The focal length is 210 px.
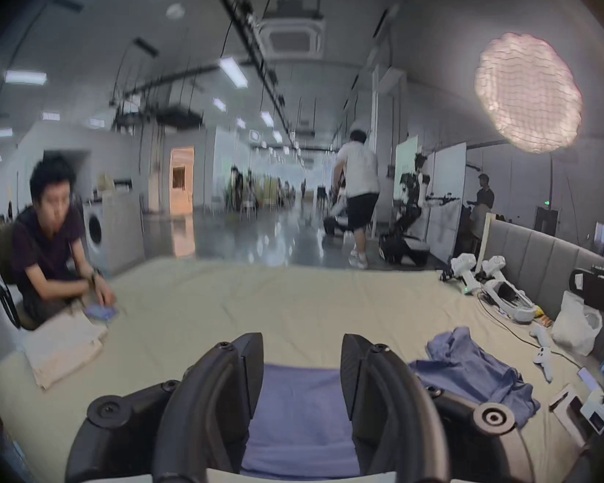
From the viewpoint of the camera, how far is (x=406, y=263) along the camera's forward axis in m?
2.52

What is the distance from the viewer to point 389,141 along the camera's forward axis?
5.21 m

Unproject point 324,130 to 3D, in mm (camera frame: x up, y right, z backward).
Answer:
(3899, 758, -6581)

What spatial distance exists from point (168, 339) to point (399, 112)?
6872mm

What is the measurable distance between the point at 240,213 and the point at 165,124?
4091 millimetres

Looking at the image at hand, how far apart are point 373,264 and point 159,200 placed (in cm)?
706.3

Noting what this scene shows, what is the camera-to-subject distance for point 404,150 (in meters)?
3.66

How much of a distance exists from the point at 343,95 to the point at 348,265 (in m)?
6.23

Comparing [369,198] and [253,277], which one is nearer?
[253,277]

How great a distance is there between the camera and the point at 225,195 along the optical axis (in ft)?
20.73

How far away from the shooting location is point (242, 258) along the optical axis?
104.85 inches

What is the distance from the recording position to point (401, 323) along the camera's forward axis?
0.57 m

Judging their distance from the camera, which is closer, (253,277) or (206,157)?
(253,277)

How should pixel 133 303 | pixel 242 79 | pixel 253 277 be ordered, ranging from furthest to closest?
pixel 242 79 > pixel 253 277 > pixel 133 303

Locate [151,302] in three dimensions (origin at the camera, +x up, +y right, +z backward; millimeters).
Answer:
(-203, -513, -564)

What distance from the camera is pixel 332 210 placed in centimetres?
407.9

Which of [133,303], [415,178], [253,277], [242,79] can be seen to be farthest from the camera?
[242,79]

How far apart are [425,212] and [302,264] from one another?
2482 mm

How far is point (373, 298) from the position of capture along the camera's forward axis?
0.73 metres

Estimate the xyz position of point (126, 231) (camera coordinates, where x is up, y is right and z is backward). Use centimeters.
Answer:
(13.0, -199.0, -180.0)

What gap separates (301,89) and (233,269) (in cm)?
710.6

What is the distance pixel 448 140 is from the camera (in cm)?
532.9

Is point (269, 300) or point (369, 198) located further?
point (369, 198)
